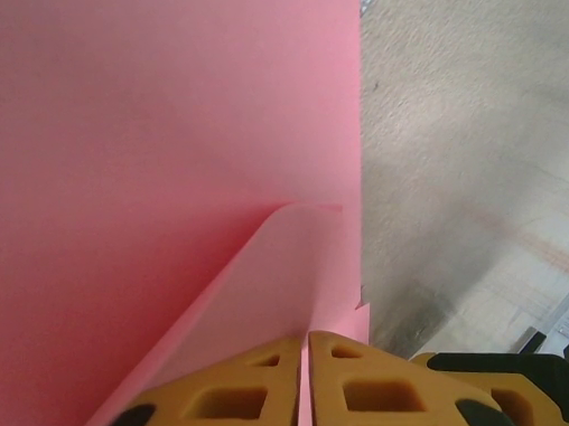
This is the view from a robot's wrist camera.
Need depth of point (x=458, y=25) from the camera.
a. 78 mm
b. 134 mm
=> a
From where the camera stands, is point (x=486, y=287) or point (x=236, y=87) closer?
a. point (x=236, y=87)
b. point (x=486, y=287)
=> a
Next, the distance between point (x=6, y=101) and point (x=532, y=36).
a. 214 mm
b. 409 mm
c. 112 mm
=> c
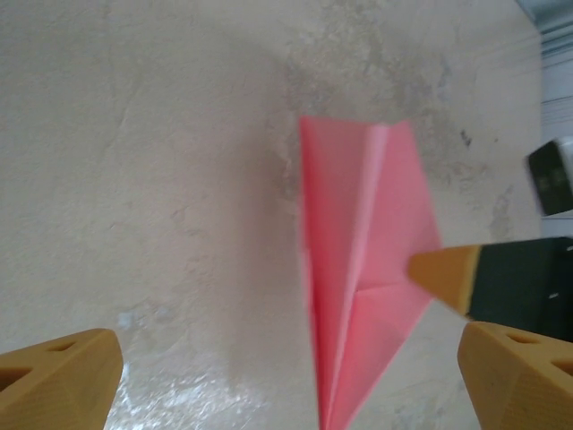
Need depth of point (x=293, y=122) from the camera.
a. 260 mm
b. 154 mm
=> a
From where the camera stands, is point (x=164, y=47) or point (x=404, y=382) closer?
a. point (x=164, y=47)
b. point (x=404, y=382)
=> a
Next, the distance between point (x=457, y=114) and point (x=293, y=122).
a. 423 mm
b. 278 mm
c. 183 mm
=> b
